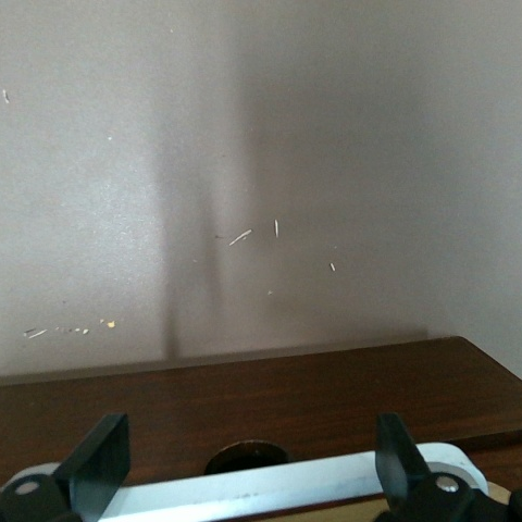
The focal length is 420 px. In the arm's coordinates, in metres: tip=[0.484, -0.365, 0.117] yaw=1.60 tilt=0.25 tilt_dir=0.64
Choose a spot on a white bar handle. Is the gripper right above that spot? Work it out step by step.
White bar handle: pixel (287, 483)
Going straight down, the gripper lands at: (253, 425)
Gap right in the image: about 0.008 m
Gap up in the image: about 0.000 m
Image right, in the arm's axes = (cos(yaw), sin(yaw)) = (cos(1.60), sin(1.60)) = (-0.029, 1.000)
Image up, in the arm's axes = (-sin(yaw), cos(yaw)) = (-1.000, -0.029)
Move = gap right * image right + gap up * image up = 0.008 * (-0.029, 1.000) + 0.000 * (-1.000, -0.029) = (0.000, 0.008) m
Goal = tip + move = (0.484, -0.365) + (0.000, 0.008) = (0.484, -0.357) m
Length of the move = sqrt(0.000^2 + 0.008^2) = 0.008 m
Lined up (within 0.02 m)? 0.008 < 0.02, so yes
